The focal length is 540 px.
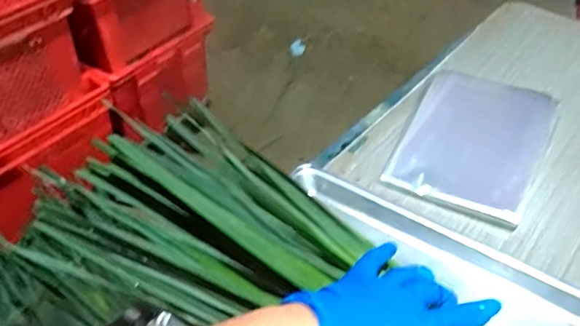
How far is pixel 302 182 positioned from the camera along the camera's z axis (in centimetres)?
58.2

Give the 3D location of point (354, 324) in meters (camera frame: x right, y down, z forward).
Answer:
(0.043, 0.108, 0.359)

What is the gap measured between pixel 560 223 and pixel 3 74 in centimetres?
114.3

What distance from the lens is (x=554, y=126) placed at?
0.846 m

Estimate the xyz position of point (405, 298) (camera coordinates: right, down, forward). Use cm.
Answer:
(8.6, 10.2, 40.1)

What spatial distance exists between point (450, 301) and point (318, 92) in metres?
1.827

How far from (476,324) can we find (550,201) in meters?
0.398

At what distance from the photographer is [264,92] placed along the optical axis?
217.2 centimetres

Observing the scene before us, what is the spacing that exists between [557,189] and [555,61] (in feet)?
1.097

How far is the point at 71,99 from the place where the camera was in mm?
1364

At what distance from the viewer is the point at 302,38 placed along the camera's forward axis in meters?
2.482

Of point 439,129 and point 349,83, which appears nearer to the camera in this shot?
point 439,129

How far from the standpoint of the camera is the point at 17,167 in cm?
132.5

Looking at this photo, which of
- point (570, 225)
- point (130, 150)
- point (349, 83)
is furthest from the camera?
point (349, 83)

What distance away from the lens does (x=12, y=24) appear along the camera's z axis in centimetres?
116.0

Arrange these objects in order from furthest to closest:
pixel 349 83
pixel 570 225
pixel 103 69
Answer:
pixel 349 83 > pixel 103 69 > pixel 570 225

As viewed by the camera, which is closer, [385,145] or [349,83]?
[385,145]

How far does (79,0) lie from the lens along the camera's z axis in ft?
4.166

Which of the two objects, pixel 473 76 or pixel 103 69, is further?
pixel 103 69

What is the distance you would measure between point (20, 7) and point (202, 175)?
0.867 m

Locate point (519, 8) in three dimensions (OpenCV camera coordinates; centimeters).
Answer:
(47.7, -32.2, 111.5)

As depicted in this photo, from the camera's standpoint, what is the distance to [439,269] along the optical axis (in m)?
0.519

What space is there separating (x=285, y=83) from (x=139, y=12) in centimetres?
84.6
